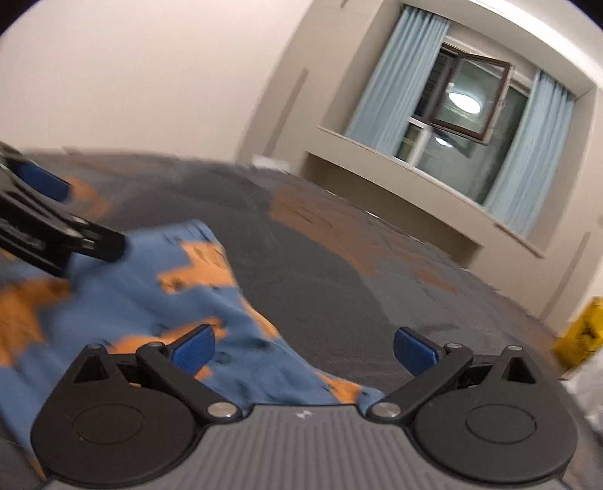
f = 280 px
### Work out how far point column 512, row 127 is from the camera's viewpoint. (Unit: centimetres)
~187.2 cm.

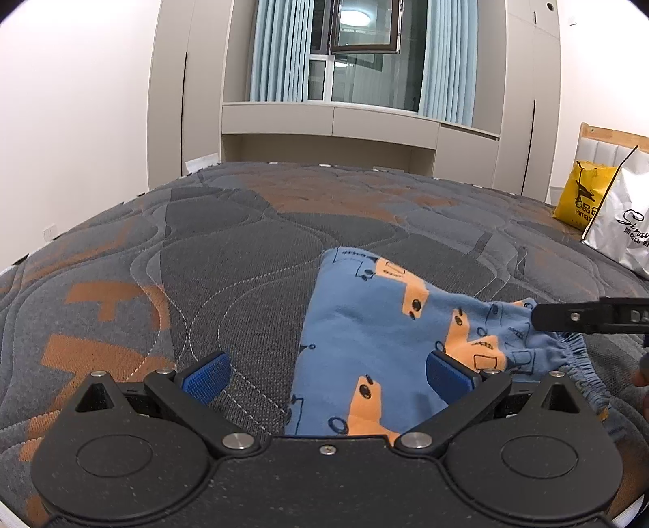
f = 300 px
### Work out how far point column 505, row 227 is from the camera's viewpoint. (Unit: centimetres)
~64.2 cm.

